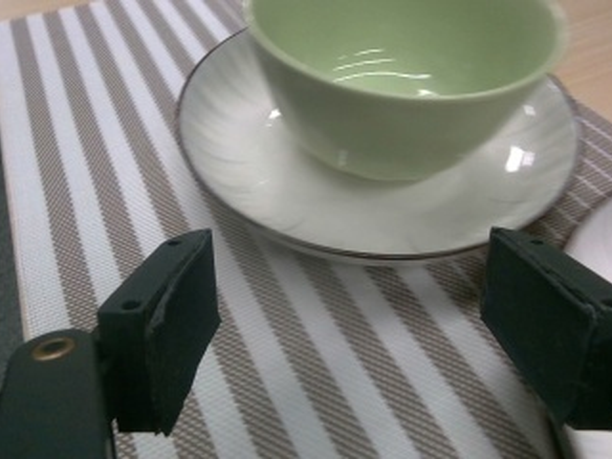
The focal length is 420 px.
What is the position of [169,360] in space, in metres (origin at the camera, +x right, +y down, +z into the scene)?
(-0.024, 0.023, 0.072)

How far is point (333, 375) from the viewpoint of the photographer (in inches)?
5.90

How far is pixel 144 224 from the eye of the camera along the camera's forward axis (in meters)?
0.193

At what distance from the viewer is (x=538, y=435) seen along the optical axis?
0.449 feet

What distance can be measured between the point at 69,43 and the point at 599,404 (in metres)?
0.347

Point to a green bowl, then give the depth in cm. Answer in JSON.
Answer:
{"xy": [402, 77], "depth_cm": 22.2}

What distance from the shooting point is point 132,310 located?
6.4 centimetres

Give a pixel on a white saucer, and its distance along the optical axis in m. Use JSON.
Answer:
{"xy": [287, 192], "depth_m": 0.203}

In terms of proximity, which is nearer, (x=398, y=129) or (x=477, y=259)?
(x=398, y=129)

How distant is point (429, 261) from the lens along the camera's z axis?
0.466 feet

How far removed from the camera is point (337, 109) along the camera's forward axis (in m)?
0.136

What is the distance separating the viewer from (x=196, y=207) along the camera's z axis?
198mm

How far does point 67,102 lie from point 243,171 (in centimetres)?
13.0

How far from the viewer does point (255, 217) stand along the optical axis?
0.627ft

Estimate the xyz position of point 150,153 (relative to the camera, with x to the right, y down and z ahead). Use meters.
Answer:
(-0.083, -0.040, 0.220)

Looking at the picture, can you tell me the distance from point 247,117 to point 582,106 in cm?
19.5

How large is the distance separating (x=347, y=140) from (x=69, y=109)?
185mm

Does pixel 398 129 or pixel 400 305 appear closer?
pixel 398 129

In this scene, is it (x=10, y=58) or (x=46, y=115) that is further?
(x=10, y=58)

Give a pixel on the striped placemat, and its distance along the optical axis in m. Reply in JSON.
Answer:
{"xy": [96, 173], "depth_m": 0.213}
